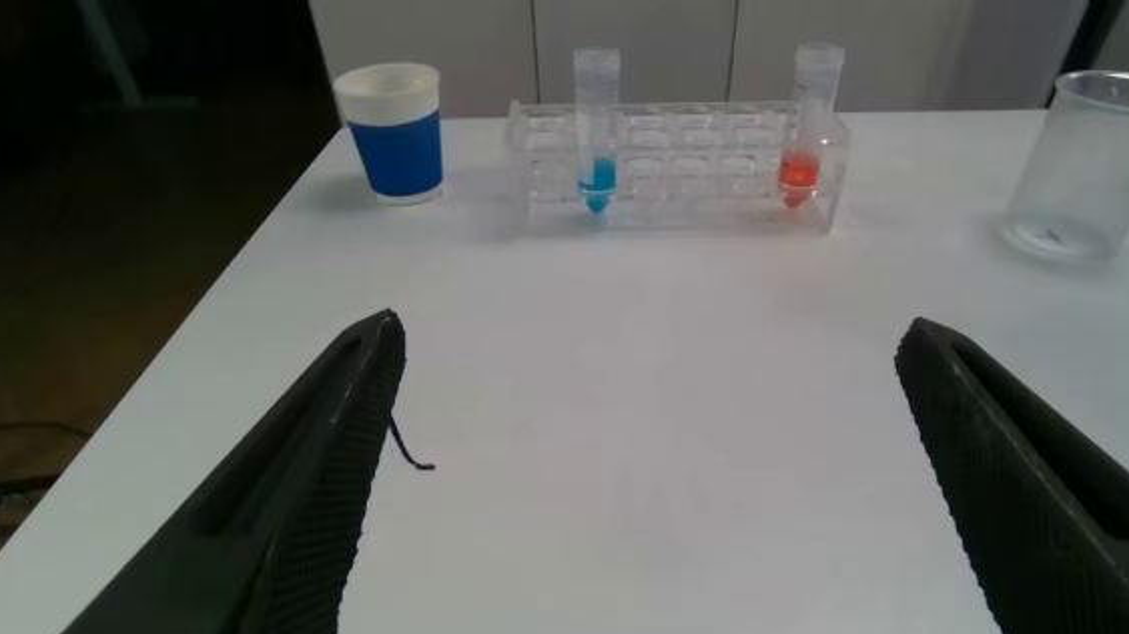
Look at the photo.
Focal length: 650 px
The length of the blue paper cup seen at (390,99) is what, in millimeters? My estimate is 107 millimeters.
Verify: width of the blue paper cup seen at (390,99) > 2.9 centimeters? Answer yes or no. yes
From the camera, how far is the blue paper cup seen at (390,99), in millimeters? 462 millimeters from the camera.
